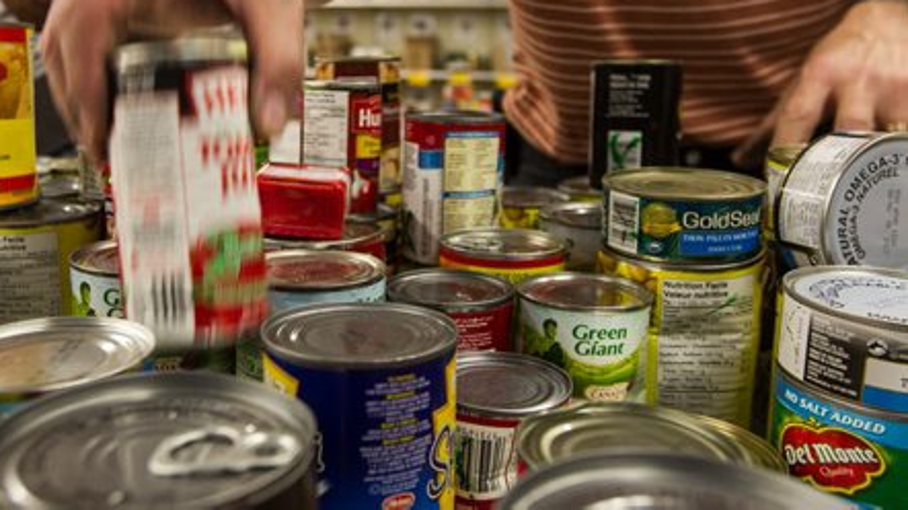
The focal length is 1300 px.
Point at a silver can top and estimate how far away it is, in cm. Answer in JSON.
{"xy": [42, 354], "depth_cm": 49.5}
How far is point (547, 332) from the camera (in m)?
0.552
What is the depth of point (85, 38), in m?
0.492
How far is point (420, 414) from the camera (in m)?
0.460
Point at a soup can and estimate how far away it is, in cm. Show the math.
Pixel: (187, 192)
Edge pixels: (175, 40), (200, 348)
Size in pixels = sqrt((200 - 175)^2 + (348 - 40)^2) = 309 px
Real size ≈ 11.3 cm
Depth = focal length * real size / size in pixels = 1300 * 11.3 / 309 = 47.5 cm
